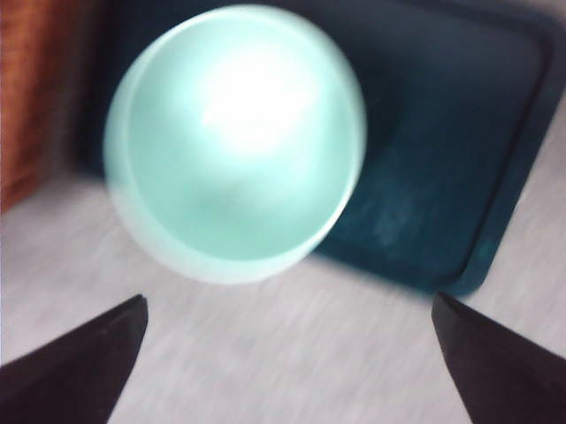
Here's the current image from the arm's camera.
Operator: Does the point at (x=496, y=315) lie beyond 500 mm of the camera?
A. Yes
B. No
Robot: B. No
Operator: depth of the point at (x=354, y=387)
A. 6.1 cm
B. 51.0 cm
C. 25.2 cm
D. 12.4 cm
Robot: C. 25.2 cm
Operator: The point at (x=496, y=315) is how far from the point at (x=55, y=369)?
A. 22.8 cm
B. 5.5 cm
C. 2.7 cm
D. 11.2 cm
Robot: A. 22.8 cm
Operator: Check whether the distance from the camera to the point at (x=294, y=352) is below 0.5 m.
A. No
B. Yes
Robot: B. Yes
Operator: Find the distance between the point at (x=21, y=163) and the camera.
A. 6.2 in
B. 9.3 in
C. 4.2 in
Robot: B. 9.3 in
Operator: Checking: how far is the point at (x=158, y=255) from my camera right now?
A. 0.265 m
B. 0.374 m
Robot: A. 0.265 m
